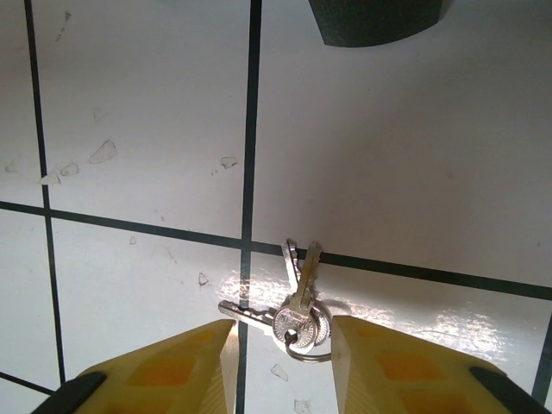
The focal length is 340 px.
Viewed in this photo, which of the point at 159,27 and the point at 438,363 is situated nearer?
the point at 438,363

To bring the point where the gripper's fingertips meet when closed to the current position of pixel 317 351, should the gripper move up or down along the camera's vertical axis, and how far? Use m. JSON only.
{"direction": "down", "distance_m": 0.018}

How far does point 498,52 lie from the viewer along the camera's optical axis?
3.60 inches

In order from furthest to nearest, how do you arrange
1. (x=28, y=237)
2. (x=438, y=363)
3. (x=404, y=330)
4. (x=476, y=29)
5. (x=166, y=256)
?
(x=28, y=237), (x=166, y=256), (x=404, y=330), (x=476, y=29), (x=438, y=363)

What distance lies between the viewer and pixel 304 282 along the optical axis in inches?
4.72

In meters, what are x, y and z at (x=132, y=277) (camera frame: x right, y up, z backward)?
(-0.062, -0.029, -0.147)

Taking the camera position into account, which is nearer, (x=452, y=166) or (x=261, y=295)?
(x=452, y=166)

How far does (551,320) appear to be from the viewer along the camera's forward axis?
100mm

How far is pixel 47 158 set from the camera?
14.9 centimetres

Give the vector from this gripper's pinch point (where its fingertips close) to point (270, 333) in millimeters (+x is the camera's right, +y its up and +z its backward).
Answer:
(-4, -13, -37)

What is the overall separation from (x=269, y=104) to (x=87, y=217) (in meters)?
0.096

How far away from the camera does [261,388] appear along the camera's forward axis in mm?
136

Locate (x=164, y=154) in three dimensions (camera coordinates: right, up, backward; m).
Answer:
(-0.043, 0.021, -0.130)

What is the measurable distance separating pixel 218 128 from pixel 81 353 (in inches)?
5.22

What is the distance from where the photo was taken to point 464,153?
98mm

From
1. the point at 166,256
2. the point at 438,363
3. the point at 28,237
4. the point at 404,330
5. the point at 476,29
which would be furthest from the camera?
the point at 28,237

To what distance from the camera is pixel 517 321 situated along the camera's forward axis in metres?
0.102

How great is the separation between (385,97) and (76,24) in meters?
0.121

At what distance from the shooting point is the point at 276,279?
125 mm

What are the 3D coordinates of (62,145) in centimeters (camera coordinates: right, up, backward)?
(-9.1, 2.8, -14.5)

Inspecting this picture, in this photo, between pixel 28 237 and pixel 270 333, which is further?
pixel 28 237

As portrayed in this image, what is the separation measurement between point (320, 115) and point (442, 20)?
0.138 ft

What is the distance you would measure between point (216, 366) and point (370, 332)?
3.6 centimetres

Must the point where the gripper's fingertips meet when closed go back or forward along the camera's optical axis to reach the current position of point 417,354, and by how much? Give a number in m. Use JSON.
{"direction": "back", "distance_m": 0.024}

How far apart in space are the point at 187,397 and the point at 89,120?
0.123m

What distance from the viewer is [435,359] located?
6.6 centimetres

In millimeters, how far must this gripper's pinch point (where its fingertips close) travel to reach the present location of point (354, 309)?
35
